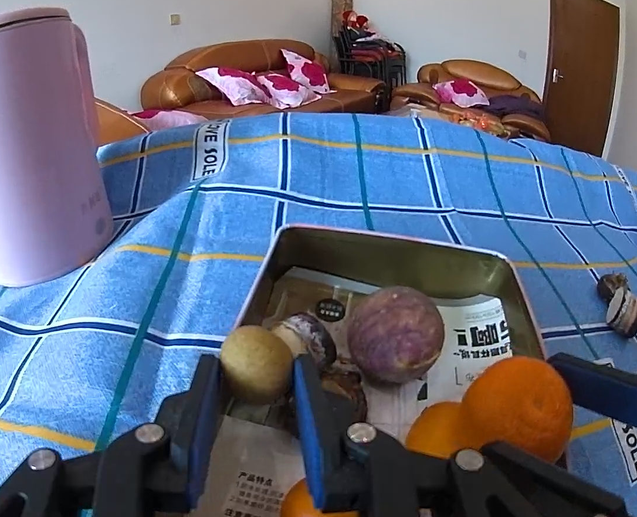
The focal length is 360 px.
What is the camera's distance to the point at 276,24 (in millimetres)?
2923

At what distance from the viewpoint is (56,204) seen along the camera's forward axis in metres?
0.215

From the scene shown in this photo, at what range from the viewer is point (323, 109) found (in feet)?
7.669

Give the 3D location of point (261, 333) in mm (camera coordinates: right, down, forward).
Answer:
(-19, 25, 117)

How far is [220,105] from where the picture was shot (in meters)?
1.945

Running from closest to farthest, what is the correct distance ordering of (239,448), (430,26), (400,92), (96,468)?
(96,468) → (239,448) → (400,92) → (430,26)

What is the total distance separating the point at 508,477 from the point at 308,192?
0.278 m

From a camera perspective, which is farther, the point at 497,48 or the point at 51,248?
the point at 497,48

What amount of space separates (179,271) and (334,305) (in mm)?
110

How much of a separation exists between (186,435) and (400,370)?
107mm

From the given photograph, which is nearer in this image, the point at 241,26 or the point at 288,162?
the point at 288,162

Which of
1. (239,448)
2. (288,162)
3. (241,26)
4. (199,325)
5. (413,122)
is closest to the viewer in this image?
(239,448)

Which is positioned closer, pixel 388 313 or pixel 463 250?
pixel 388 313

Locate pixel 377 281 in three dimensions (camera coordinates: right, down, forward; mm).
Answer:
(39, 15, 237)

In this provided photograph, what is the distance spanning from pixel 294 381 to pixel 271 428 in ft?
0.202

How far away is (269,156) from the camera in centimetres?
33.9

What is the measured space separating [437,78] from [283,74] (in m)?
1.680

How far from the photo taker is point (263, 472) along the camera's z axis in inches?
5.29

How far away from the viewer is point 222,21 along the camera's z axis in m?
2.400

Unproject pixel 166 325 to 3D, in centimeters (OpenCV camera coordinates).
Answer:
(-9.1, 4.0, 19.9)

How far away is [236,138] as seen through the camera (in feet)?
1.146

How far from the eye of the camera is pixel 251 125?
1.173 ft

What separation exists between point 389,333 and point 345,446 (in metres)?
0.088
